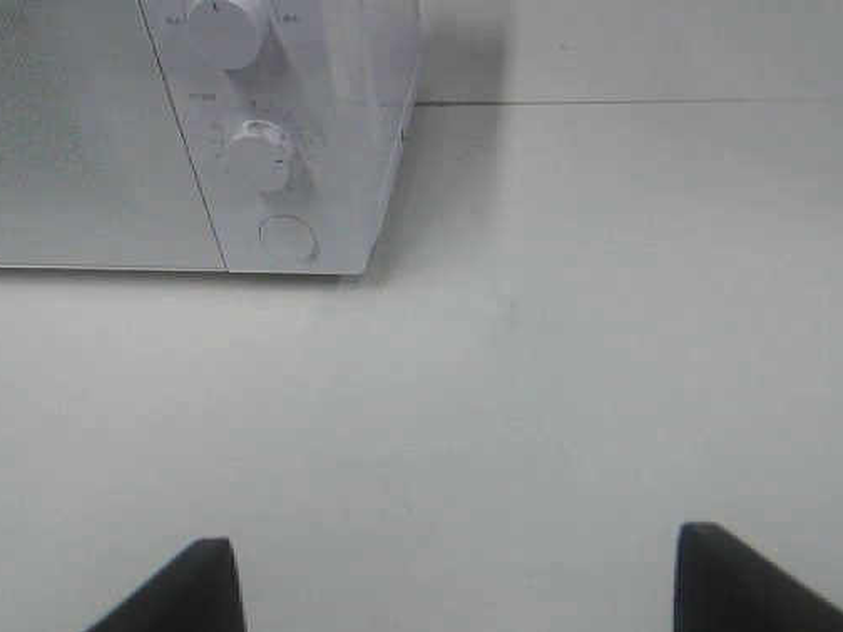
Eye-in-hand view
To center the knob near column 229, row 29 on the tool axis, the gripper moves 97 mm left and 81 mm up.
Aligning the TCP with the round button near column 288, row 238 requires a shift to the left.
The distance between the camera and the knob near column 229, row 29 comes out to 410 mm.
